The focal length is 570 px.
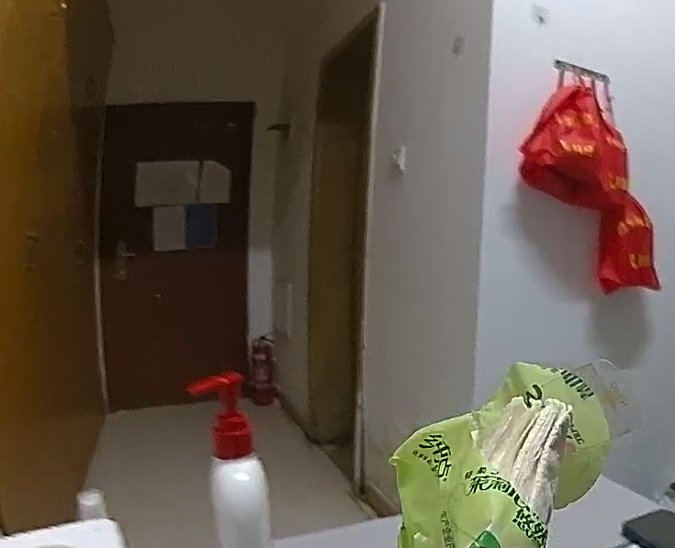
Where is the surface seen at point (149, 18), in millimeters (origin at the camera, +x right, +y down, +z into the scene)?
(-1308, -1758, 3385)

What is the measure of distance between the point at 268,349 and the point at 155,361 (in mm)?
791

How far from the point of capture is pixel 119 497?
2.258m

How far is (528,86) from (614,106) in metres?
0.317

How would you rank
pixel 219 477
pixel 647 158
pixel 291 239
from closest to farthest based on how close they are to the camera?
1. pixel 219 477
2. pixel 647 158
3. pixel 291 239

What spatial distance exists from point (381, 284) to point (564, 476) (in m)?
1.925

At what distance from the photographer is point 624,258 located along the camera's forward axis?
144.4 centimetres

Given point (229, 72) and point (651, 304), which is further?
point (229, 72)

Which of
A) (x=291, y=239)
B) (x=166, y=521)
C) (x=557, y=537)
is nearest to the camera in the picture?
(x=557, y=537)

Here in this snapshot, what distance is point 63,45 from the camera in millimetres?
2029

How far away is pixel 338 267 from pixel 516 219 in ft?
5.011

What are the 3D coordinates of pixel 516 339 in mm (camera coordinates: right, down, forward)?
(476, 168, 1452)

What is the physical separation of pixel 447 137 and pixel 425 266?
1.315 ft

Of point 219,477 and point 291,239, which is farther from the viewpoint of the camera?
point 291,239

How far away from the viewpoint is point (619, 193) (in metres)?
1.395

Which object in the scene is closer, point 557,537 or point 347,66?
point 557,537

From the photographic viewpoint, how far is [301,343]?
3.093 m

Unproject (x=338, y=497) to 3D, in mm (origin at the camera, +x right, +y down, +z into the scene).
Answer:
(-13, 928, 2253)

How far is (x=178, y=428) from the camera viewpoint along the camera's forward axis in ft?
10.642

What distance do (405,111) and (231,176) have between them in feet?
7.015

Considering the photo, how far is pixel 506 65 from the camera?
1.406m

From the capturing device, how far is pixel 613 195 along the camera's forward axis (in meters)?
1.390

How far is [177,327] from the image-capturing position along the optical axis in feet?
12.300
